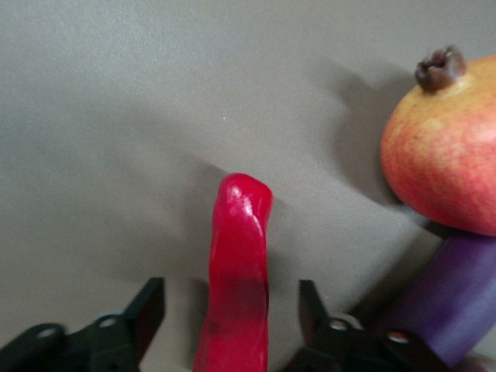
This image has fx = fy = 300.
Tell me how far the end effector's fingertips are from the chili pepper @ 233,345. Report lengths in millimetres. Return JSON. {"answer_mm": 27}
